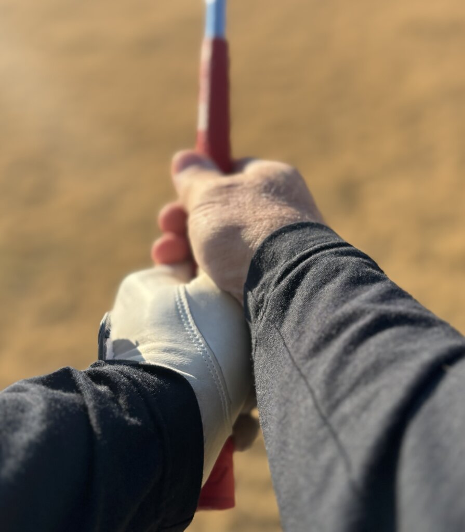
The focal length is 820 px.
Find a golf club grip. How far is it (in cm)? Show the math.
Location: (222, 156)
Opposite edges: (215, 38), (218, 507)
Size in the image = √((218 − 215)² + (507 − 38)²) = 469 px
Actual size ≈ 26.0 cm
Distance = focal length × actual size / size in the image = 820 × 26.0 / 469 = 45.5 cm
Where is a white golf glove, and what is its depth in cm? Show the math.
Location: (186, 341)
Opposite edges: (135, 274), (237, 416)
Size in the image = √((237 − 135)² + (416 − 274)²) = 175 px
Actual size ≈ 8.1 cm
Distance = focal length × actual size / size in the image = 820 × 8.1 / 175 = 38.0 cm
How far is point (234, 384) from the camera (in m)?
0.371
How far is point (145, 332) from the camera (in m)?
0.384
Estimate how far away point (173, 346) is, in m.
0.369
